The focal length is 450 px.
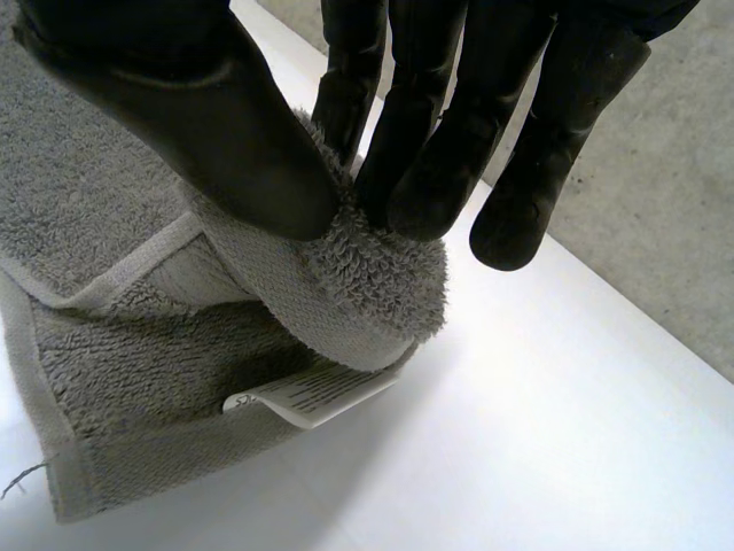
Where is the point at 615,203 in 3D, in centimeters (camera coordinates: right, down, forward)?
(31.7, -8.5, 56.4)

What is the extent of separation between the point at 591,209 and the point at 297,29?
54.7 cm

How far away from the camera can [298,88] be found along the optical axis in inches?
23.46

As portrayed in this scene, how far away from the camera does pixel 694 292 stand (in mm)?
540

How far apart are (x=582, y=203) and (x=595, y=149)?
0.225 feet

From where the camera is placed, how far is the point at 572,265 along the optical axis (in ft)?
1.83

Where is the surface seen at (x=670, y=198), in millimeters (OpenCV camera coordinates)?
(365, -88, 532)

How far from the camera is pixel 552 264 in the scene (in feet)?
1.74

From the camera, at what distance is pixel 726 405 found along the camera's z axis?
0.46 meters

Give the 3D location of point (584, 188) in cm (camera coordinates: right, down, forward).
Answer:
(28.5, -10.7, 57.9)

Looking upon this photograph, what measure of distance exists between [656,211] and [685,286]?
9.7 centimetres

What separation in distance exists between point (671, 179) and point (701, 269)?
0.11m

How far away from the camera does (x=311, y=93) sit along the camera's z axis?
1.971 feet

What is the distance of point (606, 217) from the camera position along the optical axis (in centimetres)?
57.4

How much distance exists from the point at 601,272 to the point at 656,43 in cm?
27.4

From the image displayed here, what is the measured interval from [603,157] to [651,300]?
0.19 m

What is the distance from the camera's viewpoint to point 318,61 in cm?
70.2

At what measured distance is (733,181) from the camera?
0.50m
